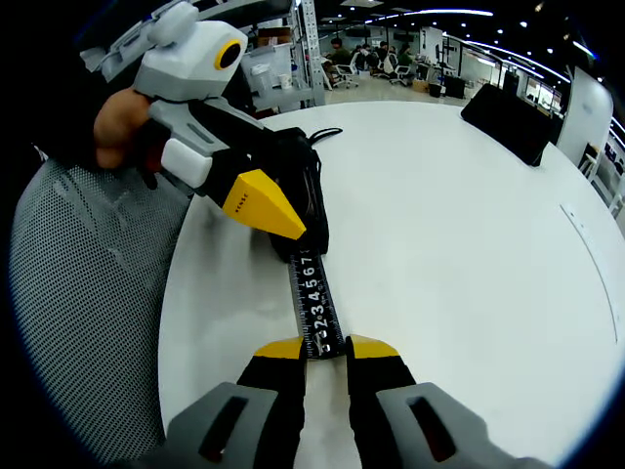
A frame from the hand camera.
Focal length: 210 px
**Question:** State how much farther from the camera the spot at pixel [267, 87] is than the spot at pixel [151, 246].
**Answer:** ~63.8 cm

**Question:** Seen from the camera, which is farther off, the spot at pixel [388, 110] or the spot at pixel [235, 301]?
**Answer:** the spot at pixel [388, 110]

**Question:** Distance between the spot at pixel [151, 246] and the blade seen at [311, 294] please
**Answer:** ~19.3 cm

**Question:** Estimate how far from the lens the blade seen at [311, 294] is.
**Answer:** ~12.9 cm

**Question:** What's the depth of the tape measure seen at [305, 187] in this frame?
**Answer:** ~13.2 cm

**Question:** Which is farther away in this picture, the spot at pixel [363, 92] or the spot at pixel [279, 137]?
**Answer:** the spot at pixel [363, 92]

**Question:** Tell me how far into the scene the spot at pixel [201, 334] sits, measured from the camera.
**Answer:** ~13.3 cm

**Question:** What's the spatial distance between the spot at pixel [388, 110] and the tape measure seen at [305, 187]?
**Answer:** ~38.7 cm

